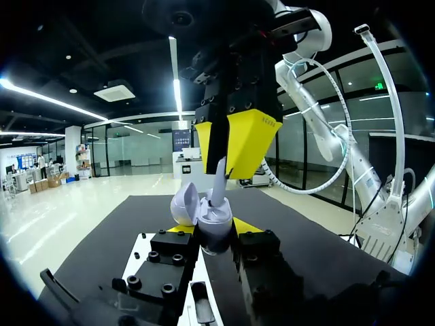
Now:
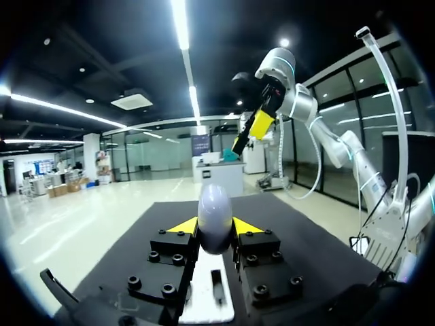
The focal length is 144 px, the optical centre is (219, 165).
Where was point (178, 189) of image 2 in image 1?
[158, 185]
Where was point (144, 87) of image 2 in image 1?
[128, 78]
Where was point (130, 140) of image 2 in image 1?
[111, 134]
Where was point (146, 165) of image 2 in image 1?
[126, 160]
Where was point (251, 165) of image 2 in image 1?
hidden
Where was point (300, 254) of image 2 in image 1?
[300, 254]
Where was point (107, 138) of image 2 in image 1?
[88, 132]
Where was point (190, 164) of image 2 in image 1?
[170, 159]
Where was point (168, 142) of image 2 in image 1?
[149, 137]
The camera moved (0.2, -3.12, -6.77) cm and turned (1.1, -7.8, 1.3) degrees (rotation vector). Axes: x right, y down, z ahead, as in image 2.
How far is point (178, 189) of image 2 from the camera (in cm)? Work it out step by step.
In image 1: (158, 185)
Lens distortion: too large to triangulate
Depth ≈ 353.9 cm
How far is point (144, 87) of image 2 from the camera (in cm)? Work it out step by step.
In image 1: (128, 78)
Lens distortion: too large to triangulate
Depth ≈ 268.0 cm
